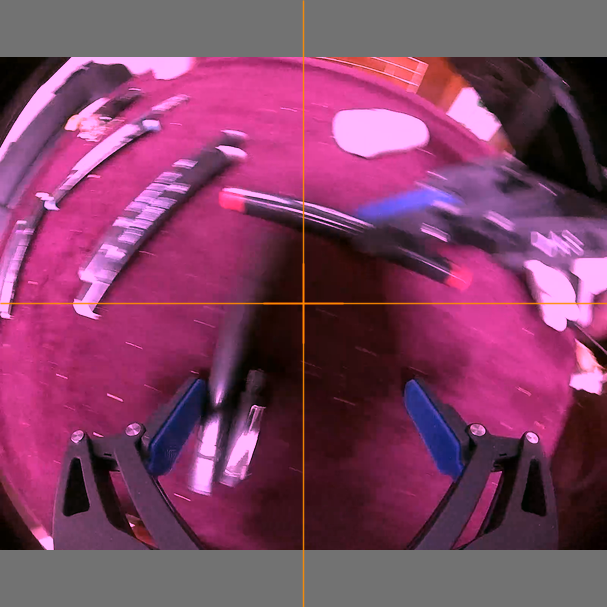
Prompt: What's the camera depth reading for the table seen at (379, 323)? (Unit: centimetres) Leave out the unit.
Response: 12.9

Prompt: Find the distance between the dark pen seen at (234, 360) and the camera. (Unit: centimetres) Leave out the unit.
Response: 11.3

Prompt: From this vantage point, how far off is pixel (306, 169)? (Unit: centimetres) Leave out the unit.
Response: 14.3

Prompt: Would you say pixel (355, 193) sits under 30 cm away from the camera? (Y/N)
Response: Y.

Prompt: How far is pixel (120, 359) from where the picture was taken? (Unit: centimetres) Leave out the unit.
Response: 11.1

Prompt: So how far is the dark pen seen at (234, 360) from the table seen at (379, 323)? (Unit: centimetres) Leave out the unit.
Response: 8.2

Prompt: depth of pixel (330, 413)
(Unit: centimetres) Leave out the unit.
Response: 11.8

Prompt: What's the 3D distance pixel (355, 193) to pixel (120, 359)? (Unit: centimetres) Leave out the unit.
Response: 19.0

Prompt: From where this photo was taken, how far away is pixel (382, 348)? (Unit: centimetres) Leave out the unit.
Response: 12.7

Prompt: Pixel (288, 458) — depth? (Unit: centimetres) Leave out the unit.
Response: 11.2

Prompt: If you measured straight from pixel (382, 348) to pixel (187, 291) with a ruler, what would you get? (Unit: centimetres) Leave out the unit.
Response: 11.7

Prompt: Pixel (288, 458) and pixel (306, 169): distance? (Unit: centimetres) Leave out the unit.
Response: 18.6

